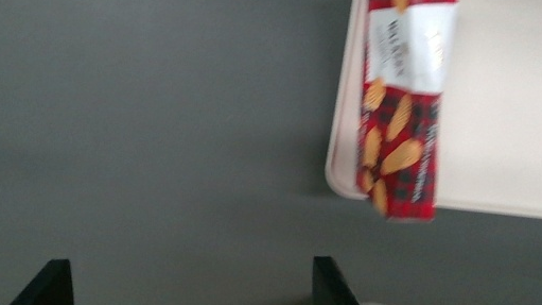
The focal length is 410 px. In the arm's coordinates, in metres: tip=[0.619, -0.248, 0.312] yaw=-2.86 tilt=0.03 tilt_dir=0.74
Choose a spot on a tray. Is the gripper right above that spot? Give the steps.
Tray: pixel (503, 82)
Going straight down, the gripper lands at: (215, 127)
Gap right in the picture ≈ 0.313 m
Gap up in the picture ≈ 0.048 m
Picture right, in the arm's axes = (cos(yaw), sin(yaw)) = (cos(-2.86), sin(-2.86)) = (-0.961, -0.278)
Picture up, in the arm's axes = (-sin(yaw), cos(yaw)) = (0.278, -0.961)
Move = gap right · picture right + gap up · picture up = 0.313 · (-0.961, -0.278) + 0.048 · (0.278, -0.961) = (-0.287, -0.133) m
Target = tip + move = (0.619, -0.248) + (-0.287, -0.133) = (0.332, -0.381) m
Distance to move = √((-0.287)² + (-0.133)²) = 0.316 m
Lined up (within 0.02 m)? 0.316 ≥ 0.02, so no
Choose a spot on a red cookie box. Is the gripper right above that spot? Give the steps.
Red cookie box: pixel (404, 98)
Going straight down, the gripper lands at: (215, 127)
Gap right in the picture ≈ 0.172 m
Gap up in the picture ≈ 0.041 m
Picture right, in the arm's axes = (cos(yaw), sin(yaw)) = (cos(-2.86), sin(-2.86)) = (-0.961, -0.278)
Picture up, in the arm's axes = (-sin(yaw), cos(yaw)) = (0.278, -0.961)
Move = gap right · picture right + gap up · picture up = 0.172 · (-0.961, -0.278) + 0.041 · (0.278, -0.961) = (-0.154, -0.087) m
Target = tip + move = (0.619, -0.248) + (-0.154, -0.087) = (0.465, -0.335) m
Distance to move = √((-0.154)² + (-0.087)²) = 0.177 m
Lined up (within 0.02 m)? 0.177 ≥ 0.02, so no
